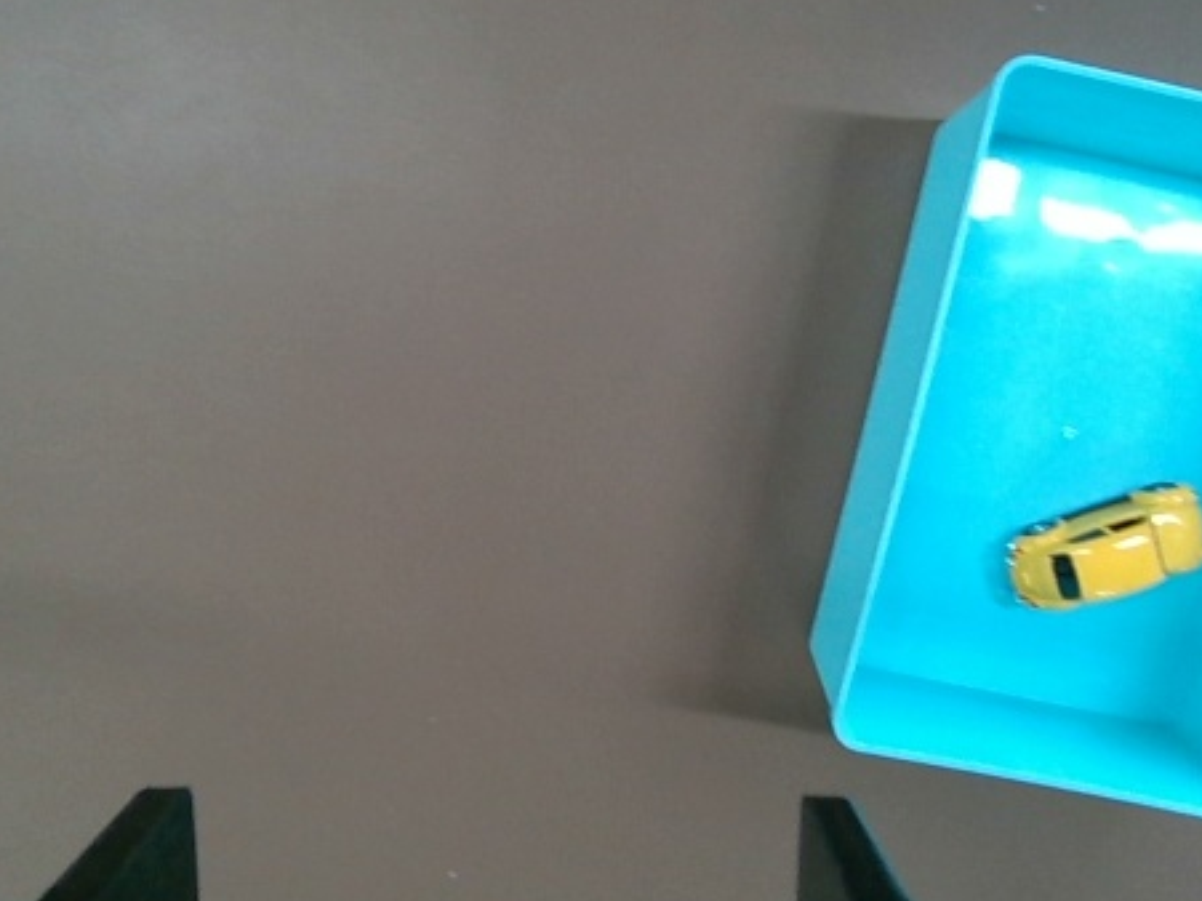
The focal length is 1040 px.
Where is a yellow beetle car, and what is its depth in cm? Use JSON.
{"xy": [1115, 547], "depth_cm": 54.1}
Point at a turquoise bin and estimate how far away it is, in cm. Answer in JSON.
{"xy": [1163, 278], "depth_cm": 55.4}
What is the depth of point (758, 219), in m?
0.551
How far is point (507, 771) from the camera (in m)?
0.591
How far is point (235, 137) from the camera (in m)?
0.546
